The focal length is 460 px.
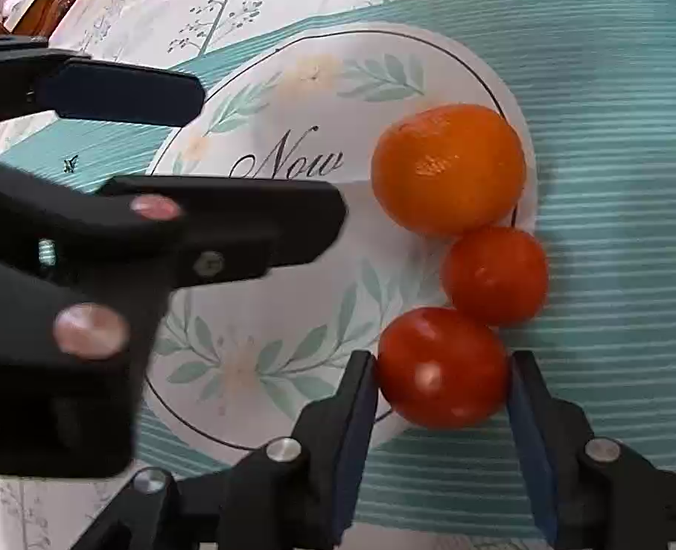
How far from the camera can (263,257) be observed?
0.079 meters

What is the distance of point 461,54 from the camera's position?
171 mm

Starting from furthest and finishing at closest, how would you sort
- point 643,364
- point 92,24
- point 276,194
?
point 92,24
point 643,364
point 276,194

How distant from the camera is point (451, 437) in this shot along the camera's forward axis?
126 mm

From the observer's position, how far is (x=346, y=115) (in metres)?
0.185

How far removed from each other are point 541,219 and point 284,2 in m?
0.210

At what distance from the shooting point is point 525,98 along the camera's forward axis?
0.494 ft

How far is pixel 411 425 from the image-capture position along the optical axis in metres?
0.132

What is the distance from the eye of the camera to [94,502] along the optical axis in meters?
0.184

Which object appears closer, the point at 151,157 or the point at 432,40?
the point at 432,40

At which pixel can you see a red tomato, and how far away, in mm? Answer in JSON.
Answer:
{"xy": [495, 275], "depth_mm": 112}

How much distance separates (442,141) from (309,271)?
7.3 centimetres

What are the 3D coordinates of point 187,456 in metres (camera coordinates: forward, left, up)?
(0.166, 0.063, -0.072)

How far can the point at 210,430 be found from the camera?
0.540 feet

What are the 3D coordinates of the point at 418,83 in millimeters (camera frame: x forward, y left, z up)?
(174, -31, 79)

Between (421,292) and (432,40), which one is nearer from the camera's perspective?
(421,292)

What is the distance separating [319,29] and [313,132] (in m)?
0.072

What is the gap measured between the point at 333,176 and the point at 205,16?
0.206 metres
